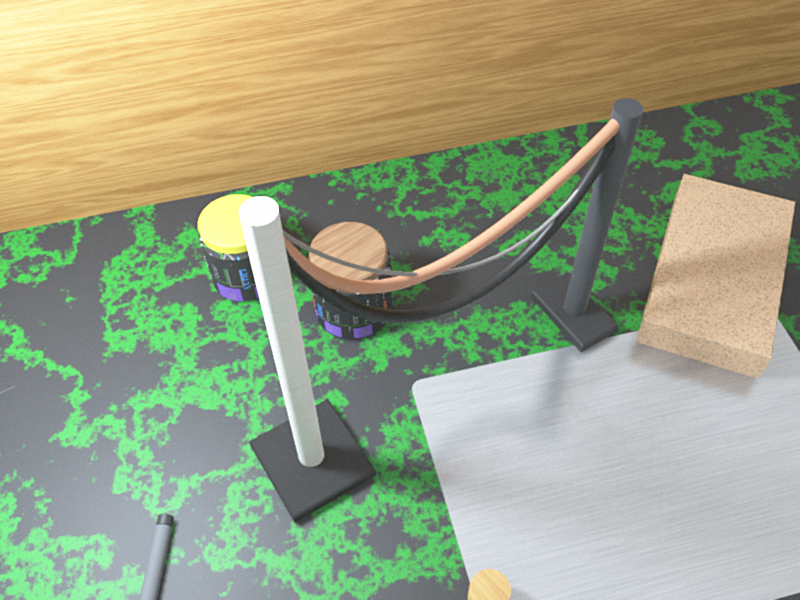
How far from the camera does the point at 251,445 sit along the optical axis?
2.784 feet

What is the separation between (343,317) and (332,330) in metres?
0.035

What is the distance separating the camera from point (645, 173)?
109.2cm

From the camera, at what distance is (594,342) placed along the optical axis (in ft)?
3.036

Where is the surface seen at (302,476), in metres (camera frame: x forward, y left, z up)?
(0.826, 0.097, -0.175)

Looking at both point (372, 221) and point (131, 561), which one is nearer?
point (131, 561)

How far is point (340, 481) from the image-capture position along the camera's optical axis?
82.2 cm

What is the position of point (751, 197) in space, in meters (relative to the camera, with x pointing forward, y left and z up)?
(1.006, -0.424, 0.124)

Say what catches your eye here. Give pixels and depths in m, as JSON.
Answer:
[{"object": "jar", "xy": [359, 251], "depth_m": 0.877}]

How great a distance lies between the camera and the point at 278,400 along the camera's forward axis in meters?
0.895

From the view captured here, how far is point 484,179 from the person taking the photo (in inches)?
42.87

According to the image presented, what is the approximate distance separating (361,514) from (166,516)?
188 millimetres

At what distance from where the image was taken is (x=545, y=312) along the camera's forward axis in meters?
0.955

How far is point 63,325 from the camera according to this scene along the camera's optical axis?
0.957m

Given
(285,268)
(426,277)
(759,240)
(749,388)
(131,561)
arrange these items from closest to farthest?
(285,268)
(426,277)
(131,561)
(749,388)
(759,240)

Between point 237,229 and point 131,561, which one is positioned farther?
point 237,229

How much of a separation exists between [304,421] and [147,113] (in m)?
0.432

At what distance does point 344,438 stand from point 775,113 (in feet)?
2.522
